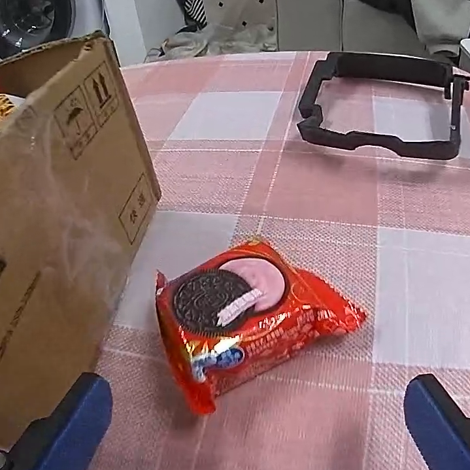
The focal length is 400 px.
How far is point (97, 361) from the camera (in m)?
0.194
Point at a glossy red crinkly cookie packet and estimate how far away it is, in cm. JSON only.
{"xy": [246, 318], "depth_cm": 16.6}
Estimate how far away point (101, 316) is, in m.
0.193
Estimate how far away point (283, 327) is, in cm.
16.7
